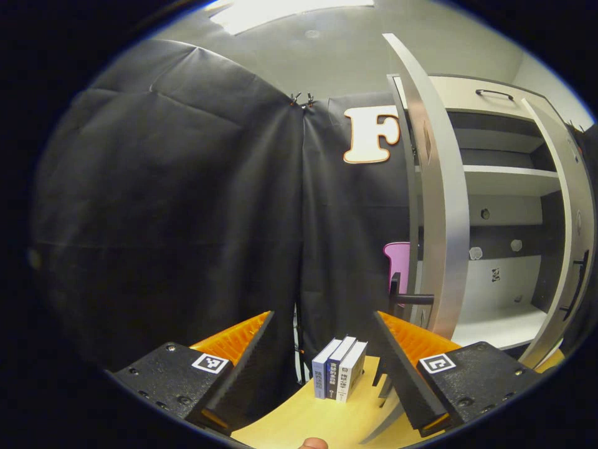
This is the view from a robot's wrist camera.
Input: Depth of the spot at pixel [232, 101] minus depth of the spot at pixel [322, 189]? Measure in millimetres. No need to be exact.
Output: About -300 millimetres.
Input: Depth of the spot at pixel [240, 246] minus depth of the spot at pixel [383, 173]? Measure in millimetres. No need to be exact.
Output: About -130 millimetres.
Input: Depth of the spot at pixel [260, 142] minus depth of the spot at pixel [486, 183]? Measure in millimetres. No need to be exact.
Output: About 266 millimetres.
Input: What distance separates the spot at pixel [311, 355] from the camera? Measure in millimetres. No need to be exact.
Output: About 724 millimetres.
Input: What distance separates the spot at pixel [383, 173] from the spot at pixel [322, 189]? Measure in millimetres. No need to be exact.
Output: About 242 millimetres.
